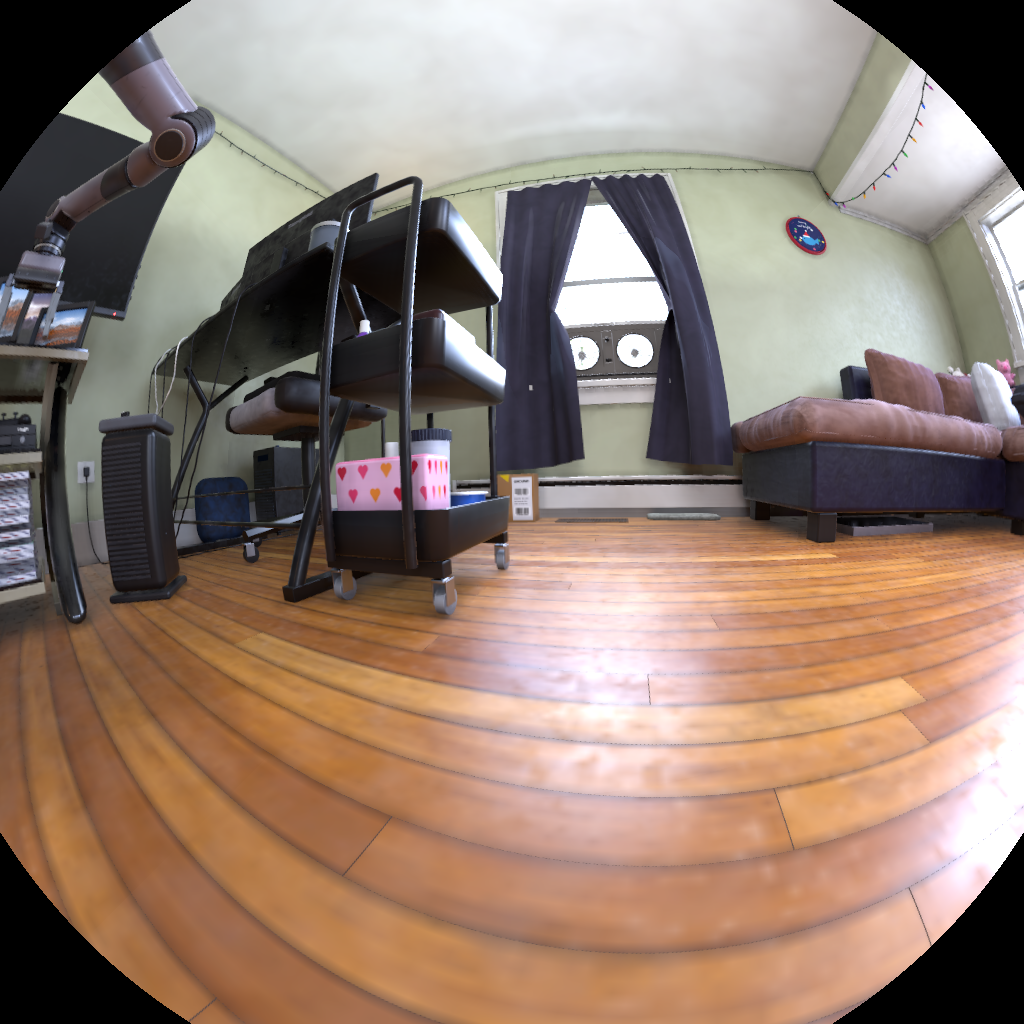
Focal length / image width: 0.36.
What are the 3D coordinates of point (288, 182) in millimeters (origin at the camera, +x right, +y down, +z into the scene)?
(-1469, -2165, 1353)

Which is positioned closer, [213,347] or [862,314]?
[213,347]

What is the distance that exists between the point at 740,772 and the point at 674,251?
6.836 feet

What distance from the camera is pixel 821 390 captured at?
56.31 inches

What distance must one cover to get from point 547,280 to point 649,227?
0.668m

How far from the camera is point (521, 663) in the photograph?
1.322ft

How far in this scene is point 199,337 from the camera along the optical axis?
800 millimetres

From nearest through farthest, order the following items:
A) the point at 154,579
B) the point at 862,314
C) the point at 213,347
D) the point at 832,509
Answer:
the point at 154,579
the point at 832,509
the point at 213,347
the point at 862,314

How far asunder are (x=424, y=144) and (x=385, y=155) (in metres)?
0.282

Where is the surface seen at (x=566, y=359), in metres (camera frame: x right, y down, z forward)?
(0.265, -0.740, 1.649)

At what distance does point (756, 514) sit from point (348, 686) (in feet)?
5.753

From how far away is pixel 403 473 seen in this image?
501 mm

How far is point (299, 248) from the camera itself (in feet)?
2.550

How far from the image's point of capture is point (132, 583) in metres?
0.475

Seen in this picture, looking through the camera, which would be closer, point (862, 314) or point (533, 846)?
point (533, 846)

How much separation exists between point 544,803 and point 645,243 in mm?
2296

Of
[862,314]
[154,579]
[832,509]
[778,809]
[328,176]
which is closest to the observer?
[778,809]

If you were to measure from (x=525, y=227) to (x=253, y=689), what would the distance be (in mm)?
2387

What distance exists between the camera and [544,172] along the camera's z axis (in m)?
1.714

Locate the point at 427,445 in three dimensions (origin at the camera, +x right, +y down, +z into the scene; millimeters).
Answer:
(-154, -121, 645)

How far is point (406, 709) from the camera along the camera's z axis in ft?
1.005

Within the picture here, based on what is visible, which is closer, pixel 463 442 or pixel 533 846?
pixel 533 846

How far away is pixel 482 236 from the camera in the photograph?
1.892 metres
